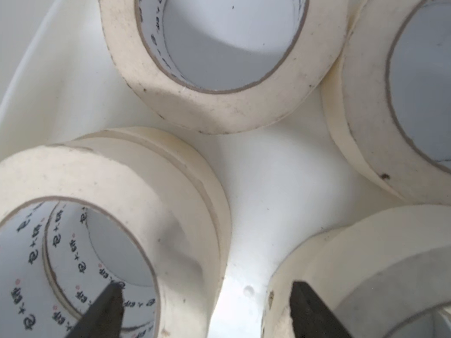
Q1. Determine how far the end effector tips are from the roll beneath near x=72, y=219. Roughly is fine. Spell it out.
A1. Eleven centimetres

